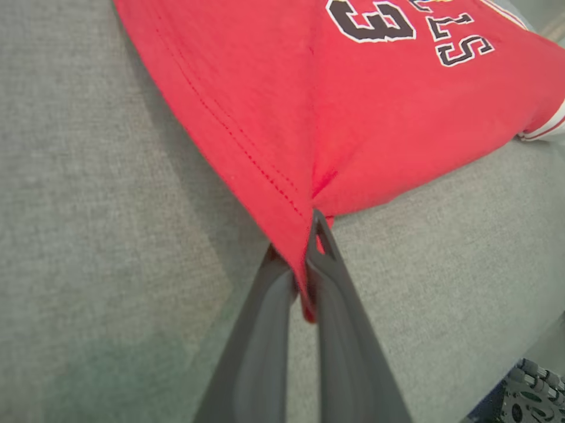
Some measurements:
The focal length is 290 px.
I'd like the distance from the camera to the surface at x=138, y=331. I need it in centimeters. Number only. 10.2
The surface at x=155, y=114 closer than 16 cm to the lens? yes
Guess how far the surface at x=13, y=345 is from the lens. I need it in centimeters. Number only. 8.8
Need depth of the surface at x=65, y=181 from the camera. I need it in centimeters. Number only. 10.5
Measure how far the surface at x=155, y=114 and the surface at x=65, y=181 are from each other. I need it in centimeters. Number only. 4.4
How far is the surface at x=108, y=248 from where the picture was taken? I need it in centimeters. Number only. 10.4
